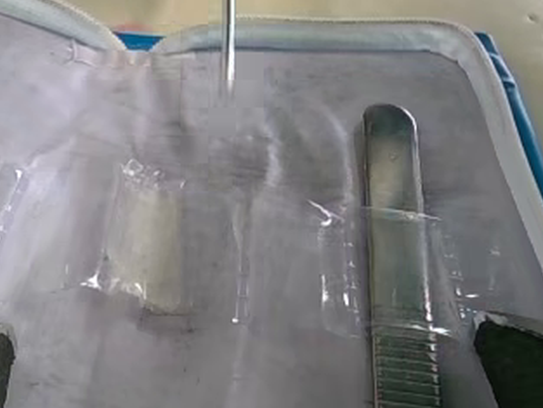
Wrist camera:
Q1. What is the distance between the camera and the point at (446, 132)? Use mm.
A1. 140 millimeters

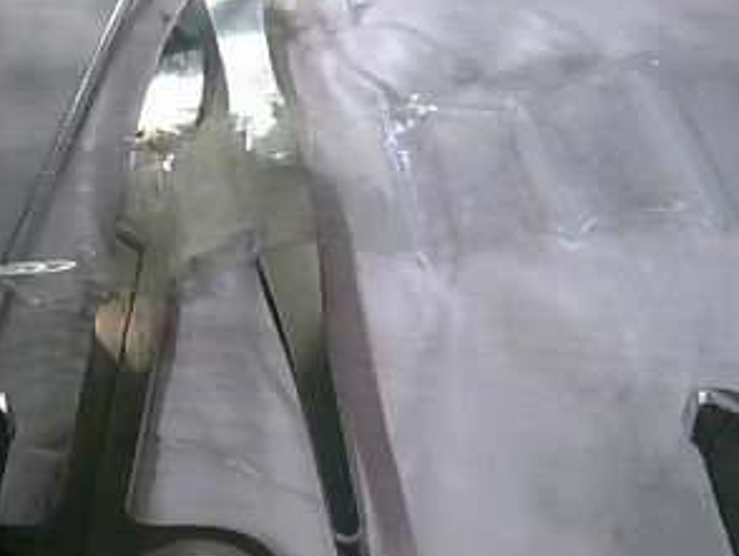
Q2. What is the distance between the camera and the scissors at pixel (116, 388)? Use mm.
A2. 106 millimeters

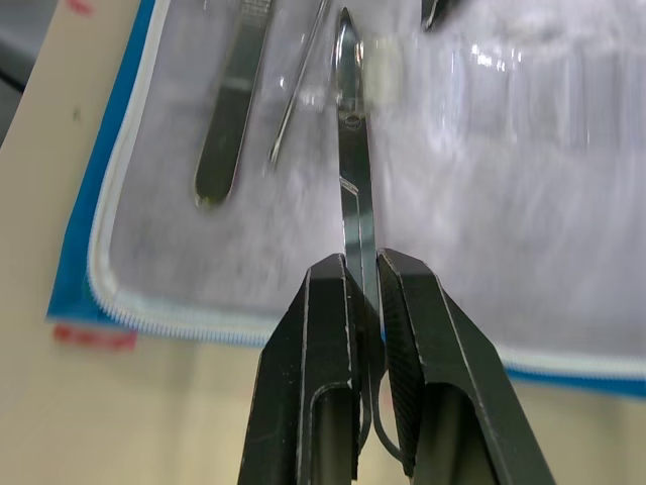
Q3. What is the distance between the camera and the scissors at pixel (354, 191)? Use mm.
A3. 117 millimeters

